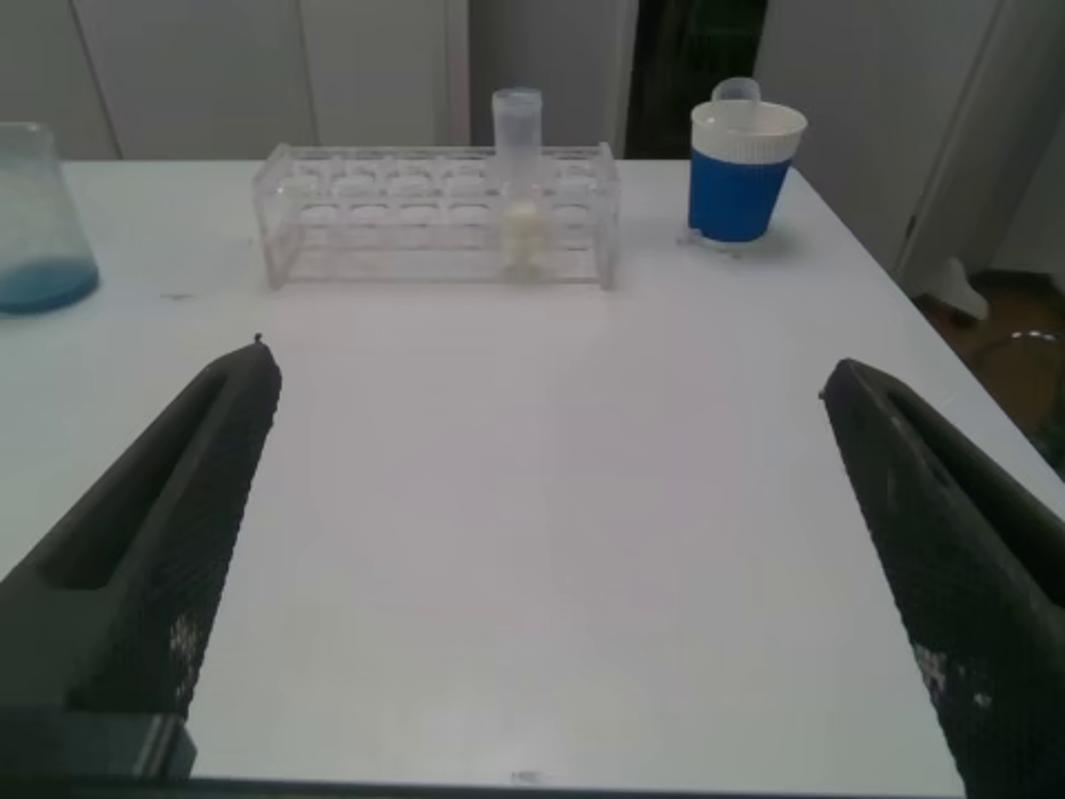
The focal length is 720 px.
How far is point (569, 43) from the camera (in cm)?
117.8
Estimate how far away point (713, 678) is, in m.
0.271
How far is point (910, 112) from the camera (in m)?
1.436
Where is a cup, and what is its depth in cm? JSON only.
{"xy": [746, 136], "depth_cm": 47.9}
